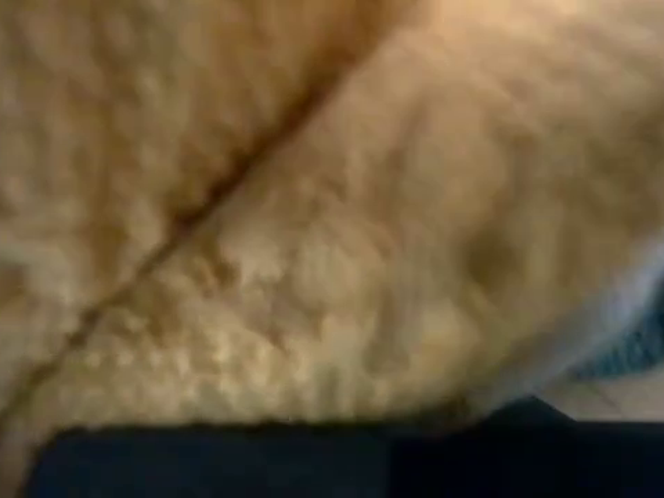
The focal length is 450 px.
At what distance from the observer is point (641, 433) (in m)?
0.03

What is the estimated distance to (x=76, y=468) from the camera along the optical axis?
36 millimetres

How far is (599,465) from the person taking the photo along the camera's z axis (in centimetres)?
3.5

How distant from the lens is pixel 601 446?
1.35 inches

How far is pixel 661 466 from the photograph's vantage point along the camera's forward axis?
34mm

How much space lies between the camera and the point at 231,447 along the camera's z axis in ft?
0.12

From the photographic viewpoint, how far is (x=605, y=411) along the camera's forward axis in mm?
83

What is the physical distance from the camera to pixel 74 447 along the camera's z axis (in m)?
0.04

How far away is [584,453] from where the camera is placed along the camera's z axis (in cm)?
3.6
